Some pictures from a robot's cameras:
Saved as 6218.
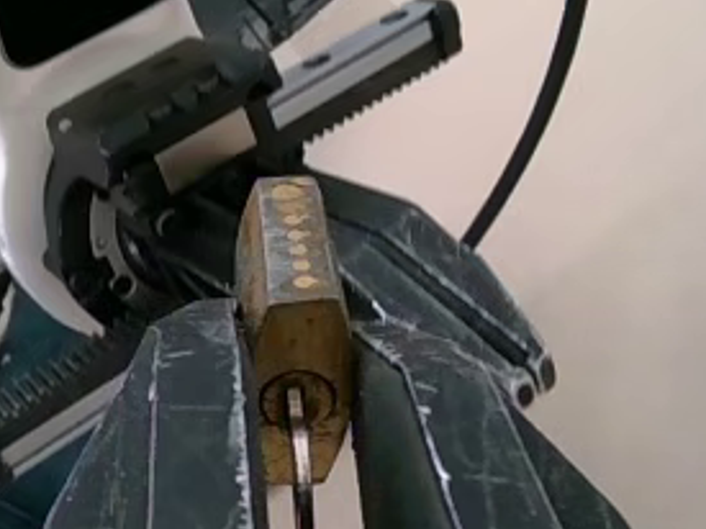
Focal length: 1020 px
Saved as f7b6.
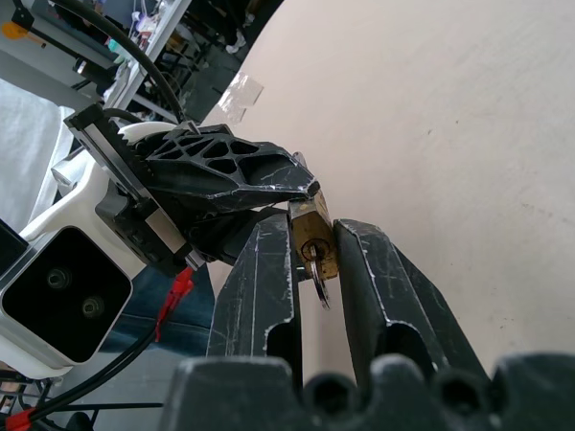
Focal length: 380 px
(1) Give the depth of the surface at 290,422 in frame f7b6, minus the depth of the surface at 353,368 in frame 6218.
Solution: -47mm
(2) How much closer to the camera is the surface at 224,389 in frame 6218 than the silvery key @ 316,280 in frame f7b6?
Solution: 30mm
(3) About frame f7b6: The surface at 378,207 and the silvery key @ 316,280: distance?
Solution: 134mm
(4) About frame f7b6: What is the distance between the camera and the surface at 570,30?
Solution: 183mm
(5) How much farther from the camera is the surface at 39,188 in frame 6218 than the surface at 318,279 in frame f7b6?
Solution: 80mm
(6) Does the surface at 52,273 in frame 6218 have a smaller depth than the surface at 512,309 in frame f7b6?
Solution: no
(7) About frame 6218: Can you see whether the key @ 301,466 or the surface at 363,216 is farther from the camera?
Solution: the surface at 363,216
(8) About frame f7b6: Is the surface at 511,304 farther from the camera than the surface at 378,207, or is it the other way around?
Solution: the surface at 378,207
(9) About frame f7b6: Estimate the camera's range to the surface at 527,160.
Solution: 173mm
